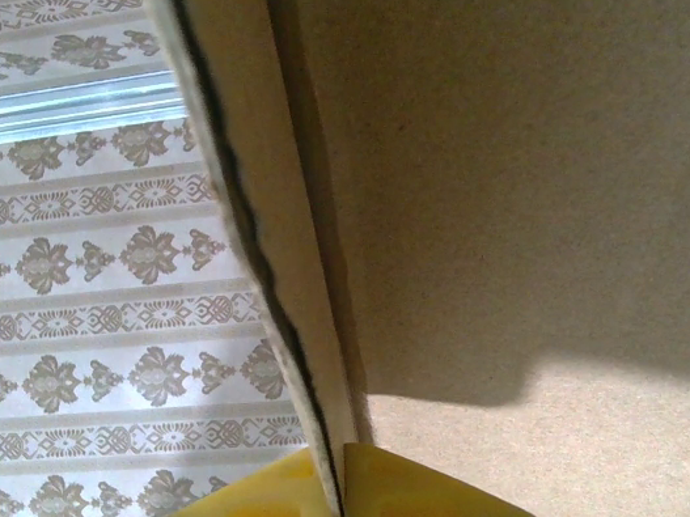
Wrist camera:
### Is point x=118, y=22 at less than 1000 millimetres from the camera?
Yep

### Estimate depth: point x=43, y=257. Measure in mm. Number only.
604

### In this picture, how far from the camera is point x=51, y=392 (mm)? Number only.
591

### Checking: how far is point x=94, y=449 from my camera right now (mm)? Number only.
581

### What depth would a depth sensor at the camera report for point x=143, y=414 (mm)? Number only.
579

